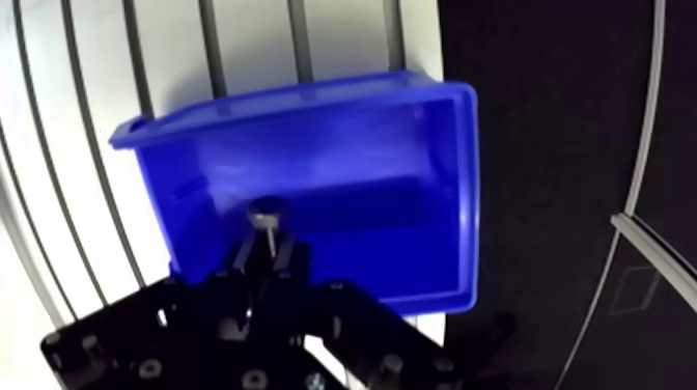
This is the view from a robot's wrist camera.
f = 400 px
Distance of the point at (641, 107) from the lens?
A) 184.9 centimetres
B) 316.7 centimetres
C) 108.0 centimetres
C) 108.0 centimetres
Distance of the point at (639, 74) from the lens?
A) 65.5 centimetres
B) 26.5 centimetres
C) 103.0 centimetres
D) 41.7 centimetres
C) 103.0 centimetres
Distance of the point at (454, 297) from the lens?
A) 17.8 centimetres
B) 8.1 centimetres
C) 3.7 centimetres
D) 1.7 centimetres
A) 17.8 centimetres
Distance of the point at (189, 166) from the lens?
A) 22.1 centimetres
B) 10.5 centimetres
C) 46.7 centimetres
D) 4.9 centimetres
A) 22.1 centimetres
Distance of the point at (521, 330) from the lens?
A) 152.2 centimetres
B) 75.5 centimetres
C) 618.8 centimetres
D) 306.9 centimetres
A) 152.2 centimetres
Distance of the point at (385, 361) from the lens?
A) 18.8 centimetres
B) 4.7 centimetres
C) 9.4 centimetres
C) 9.4 centimetres
